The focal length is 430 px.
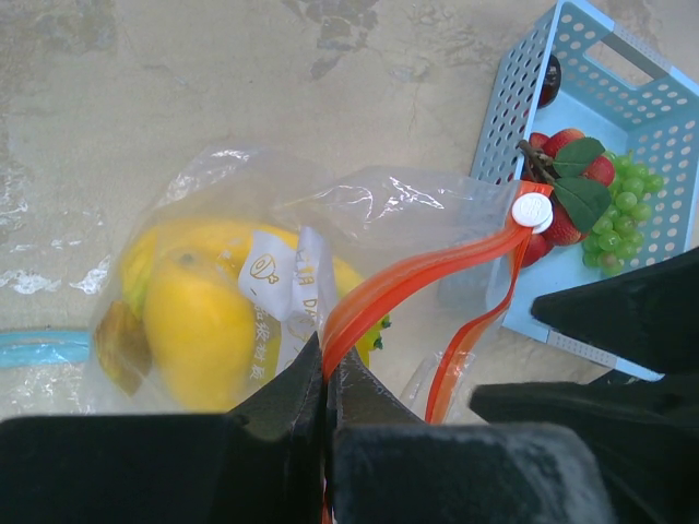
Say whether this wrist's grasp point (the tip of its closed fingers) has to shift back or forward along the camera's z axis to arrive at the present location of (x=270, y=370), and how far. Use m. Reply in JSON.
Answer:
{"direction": "forward", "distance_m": 0.092}

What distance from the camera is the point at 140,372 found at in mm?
267

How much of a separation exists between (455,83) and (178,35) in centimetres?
25.1

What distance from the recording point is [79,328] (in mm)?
286

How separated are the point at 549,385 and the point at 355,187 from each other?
24.4 centimetres

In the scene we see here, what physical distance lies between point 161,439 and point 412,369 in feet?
1.184

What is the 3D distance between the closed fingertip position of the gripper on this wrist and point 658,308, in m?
0.155

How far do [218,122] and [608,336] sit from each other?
300 mm

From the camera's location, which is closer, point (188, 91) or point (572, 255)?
point (188, 91)

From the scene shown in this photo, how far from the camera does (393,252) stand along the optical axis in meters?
0.372

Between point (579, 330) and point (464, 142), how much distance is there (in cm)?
24.5

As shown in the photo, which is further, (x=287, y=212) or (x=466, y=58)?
(x=466, y=58)

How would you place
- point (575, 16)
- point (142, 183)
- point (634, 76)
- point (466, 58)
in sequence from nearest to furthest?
1. point (142, 183)
2. point (575, 16)
3. point (466, 58)
4. point (634, 76)

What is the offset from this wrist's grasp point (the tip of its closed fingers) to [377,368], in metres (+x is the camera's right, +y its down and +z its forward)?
(0.027, 0.063, 0.217)

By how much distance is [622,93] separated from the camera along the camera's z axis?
44.0cm

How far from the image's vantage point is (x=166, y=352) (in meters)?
0.246

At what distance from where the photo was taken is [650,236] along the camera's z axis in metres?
0.427

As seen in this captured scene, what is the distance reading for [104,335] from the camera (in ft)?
0.921

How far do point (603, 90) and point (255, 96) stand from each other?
362 mm

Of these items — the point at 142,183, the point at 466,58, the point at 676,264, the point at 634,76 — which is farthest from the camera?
the point at 634,76

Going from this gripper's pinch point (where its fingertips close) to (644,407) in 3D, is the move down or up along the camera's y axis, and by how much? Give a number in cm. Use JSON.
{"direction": "down", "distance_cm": 1.8}

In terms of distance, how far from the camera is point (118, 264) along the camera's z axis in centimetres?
29.6

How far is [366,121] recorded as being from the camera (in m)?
0.375

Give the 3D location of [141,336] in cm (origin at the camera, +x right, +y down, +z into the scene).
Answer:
(-13.3, 4.4, 26.3)

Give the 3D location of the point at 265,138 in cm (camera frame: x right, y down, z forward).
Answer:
(-7.2, -10.3, 34.2)

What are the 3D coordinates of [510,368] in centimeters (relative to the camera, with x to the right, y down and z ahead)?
(15.3, 10.1, 41.7)

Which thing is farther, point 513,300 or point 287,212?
point 513,300
